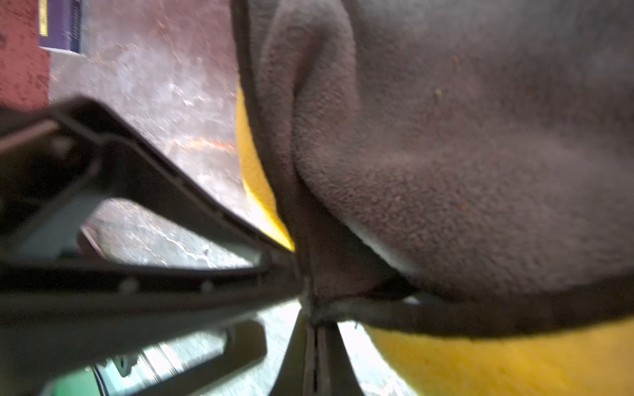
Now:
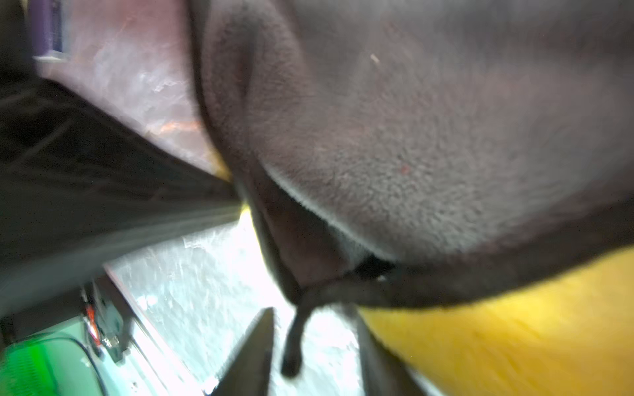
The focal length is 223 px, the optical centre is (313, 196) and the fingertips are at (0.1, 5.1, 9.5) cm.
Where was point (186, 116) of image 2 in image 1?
[220, 134]
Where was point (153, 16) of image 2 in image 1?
[188, 27]
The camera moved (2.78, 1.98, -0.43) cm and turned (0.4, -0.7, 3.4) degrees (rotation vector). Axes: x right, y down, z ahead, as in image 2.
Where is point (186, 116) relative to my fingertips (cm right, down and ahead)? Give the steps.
Match in image 1: (220, 134)
Lens distortion: small
With the camera's turn undone = (220, 134) rotated by (-0.4, 0.7, -3.4) degrees = (220, 141)
Shift in x = 220 - 186 = 34 px
Pixels from centre = 220 - 313 = -93 px
Depth = (focal length * move right - pixels from centre * move ahead) / shift = (223 * 2.78 - (-93) * (-0.43)) / 34 = (619.94 - 39.99) / 34 = 579.95 / 34 = 17.1 cm
Right of the camera ~ -9.8 cm
Down from the camera ~ -5.7 cm
Offset = (right, down, depth) - fingertips = (-9.8, -5.7, 17.1) - (0.1, 5.1, 9.5) = (-9.9, -10.8, 7.6) cm
Is that point where the fingertips would close? no
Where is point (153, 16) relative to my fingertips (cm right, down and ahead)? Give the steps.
Match in image 1: (188, 27)
Lens distortion: small
With the camera's turn undone = (188, 27) rotated by (-0.4, 0.7, -3.4) degrees = (183, 38)
Shift in x = 183 - 153 = 30 px
Pixels from centre = 183 - 313 = -130 px
Depth = (focal length * move right - pixels from centre * move ahead) / shift = (223 * 2.78 - (-130) * (-0.43)) / 30 = (619.94 - 55.9) / 30 = 564.04 / 30 = 18.8 cm
Right of the camera ~ -13.6 cm
Down from the camera ~ -14.2 cm
Offset = (right, down, depth) - fingertips = (-13.6, -14.2, 18.8) - (0.1, 5.1, 9.5) = (-13.7, -19.3, 9.3) cm
Is that point where the fingertips would close? no
